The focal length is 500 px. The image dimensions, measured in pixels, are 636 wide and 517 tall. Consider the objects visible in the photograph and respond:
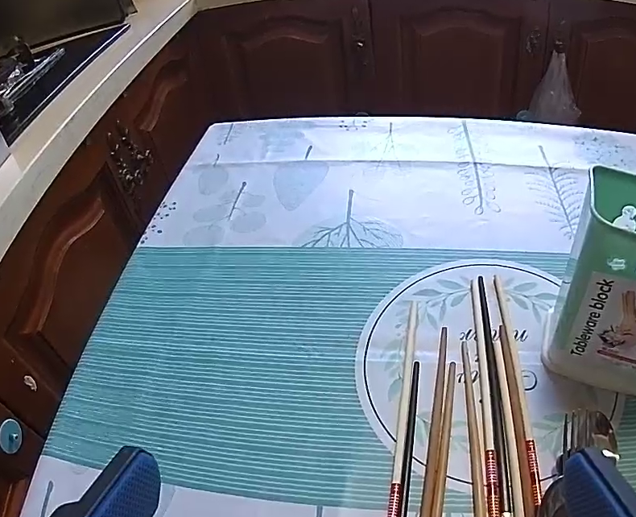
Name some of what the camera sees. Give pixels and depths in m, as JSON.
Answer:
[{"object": "chopsticks", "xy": [477, 487], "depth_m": 0.303}, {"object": "kitchen table", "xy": [233, 311], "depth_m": 0.452}]

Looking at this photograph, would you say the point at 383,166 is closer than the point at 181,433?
No

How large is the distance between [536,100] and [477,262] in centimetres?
79.4

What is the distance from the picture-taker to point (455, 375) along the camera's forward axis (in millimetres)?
371

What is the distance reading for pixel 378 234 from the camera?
49.6 cm

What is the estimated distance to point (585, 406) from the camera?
330mm

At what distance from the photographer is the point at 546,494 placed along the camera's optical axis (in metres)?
0.288

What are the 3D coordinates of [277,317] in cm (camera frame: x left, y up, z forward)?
(3.7, -5.2, 43.8)

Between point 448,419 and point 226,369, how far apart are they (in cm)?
18.8

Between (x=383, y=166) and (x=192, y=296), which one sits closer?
(x=192, y=296)

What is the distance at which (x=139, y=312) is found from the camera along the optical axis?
0.472 meters

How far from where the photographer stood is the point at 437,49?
3.326 feet

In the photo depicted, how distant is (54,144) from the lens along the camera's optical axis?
0.602 meters

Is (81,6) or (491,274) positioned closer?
(491,274)

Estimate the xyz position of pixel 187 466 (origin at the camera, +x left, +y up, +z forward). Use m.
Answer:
(0.104, -0.158, 0.349)

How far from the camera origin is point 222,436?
363 millimetres

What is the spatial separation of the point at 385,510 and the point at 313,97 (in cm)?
101.8

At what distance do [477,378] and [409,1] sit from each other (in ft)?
2.868
